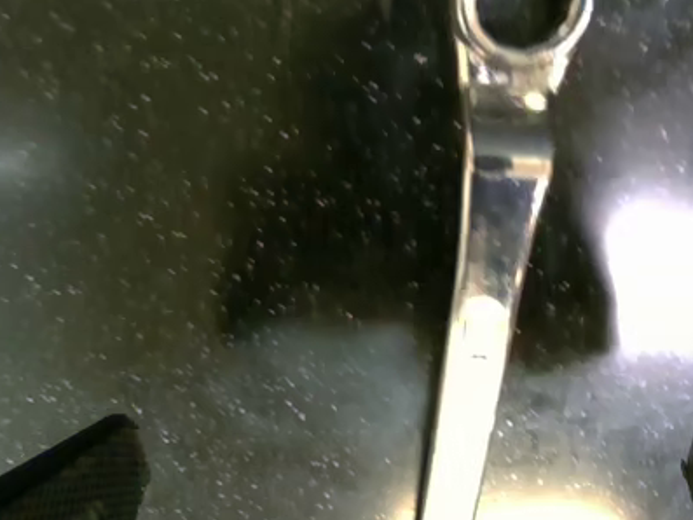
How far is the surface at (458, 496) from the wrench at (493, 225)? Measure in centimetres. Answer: 6.1
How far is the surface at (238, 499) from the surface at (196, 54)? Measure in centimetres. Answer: 9.9
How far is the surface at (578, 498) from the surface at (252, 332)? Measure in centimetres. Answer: 8.4
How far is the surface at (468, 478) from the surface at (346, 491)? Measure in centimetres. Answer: 3.1
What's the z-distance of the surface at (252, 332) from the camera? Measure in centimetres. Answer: 12.1
